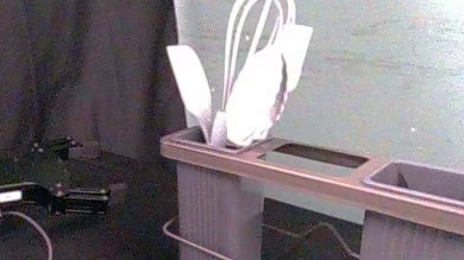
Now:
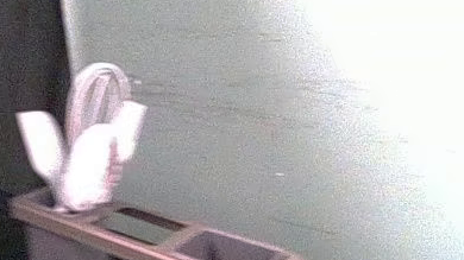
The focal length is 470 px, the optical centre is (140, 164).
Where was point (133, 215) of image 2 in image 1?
[296, 153]
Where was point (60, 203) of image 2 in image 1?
[213, 141]
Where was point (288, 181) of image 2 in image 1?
[424, 137]
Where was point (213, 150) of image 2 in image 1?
[333, 106]
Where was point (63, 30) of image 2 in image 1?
out of view
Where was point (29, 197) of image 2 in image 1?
[179, 136]
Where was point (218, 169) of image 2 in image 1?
[339, 127]
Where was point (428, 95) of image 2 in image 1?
out of view
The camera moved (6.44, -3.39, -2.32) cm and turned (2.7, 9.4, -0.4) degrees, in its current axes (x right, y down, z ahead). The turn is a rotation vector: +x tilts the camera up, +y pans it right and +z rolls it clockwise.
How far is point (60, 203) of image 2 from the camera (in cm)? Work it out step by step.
In image 1: (213, 141)
Lens distortion: small
Without the rotation = (213, 141) rotated by (-2.7, -9.4, 0.4) degrees = (135, 164)
Disparity in x = 135 - 60 = 75 px
Pixels from centre = 135 - 140 = -5 px
Depth = (focal length * move right - pixels from centre * move ahead) / disparity = (470 * 6.44 - (-5) * (-2.32)) / 75 = (3026.8 - 11.6) / 75 = 3015.2 / 75 = 40.2 cm
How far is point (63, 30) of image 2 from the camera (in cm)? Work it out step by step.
In image 1: out of view, so can't triangulate
Depth by eye ~ 96.4 cm
